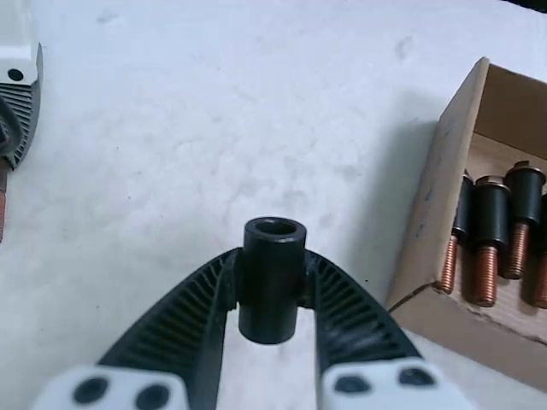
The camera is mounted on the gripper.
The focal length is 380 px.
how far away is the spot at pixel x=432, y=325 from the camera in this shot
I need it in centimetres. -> 16.5
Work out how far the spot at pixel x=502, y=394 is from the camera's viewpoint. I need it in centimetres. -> 17.1
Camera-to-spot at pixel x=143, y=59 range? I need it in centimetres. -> 26.3
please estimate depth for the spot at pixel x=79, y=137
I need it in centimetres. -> 22.1
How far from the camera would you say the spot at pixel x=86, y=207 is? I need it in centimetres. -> 19.7
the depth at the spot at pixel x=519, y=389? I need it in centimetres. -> 17.3
